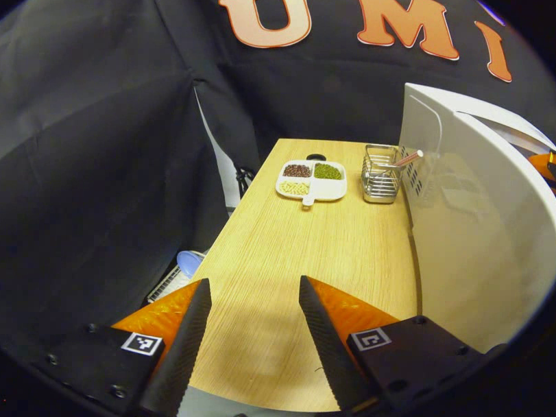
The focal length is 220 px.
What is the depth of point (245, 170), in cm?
105.9
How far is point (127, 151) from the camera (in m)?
0.543
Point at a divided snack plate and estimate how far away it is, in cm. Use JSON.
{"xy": [328, 190], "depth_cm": 43.9}
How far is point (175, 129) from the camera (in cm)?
71.3
